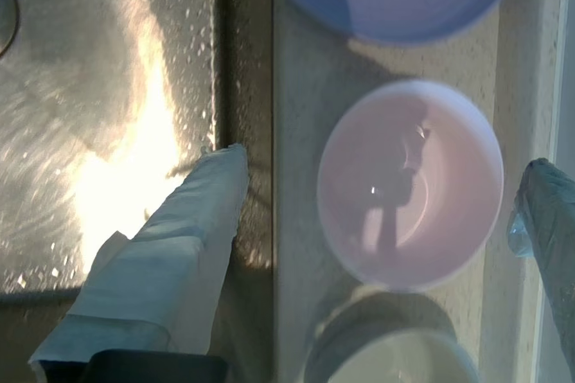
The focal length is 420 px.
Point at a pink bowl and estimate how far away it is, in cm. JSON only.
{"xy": [410, 184], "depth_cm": 29.6}
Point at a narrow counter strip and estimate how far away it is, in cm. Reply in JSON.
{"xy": [300, 117], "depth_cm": 26.5}
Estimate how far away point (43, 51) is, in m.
0.405
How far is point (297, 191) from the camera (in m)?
0.270
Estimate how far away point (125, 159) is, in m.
0.437
